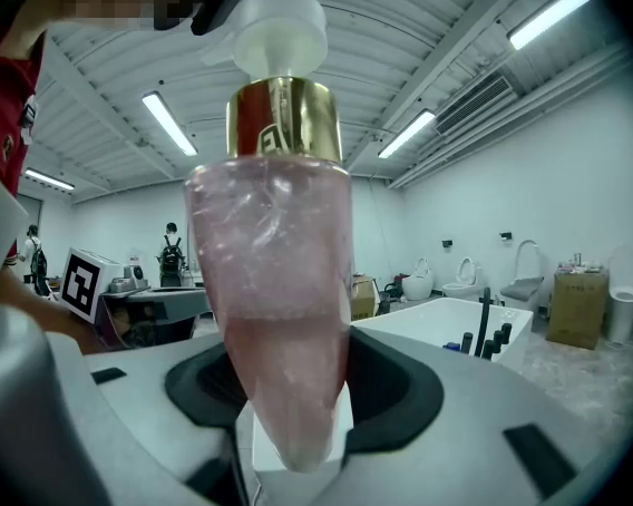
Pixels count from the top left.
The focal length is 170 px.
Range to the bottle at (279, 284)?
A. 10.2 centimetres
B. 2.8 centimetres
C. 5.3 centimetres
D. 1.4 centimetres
C. 5.3 centimetres
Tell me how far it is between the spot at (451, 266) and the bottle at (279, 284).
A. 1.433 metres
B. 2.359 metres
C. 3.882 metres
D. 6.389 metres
C. 3.882 metres
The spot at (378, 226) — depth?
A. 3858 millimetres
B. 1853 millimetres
A. 3858 millimetres
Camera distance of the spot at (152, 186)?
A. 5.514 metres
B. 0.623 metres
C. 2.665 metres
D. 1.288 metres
C. 2.665 metres
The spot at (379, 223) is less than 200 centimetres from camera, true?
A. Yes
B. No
B. No
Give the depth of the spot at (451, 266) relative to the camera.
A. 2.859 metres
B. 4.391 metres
A. 2.859 metres
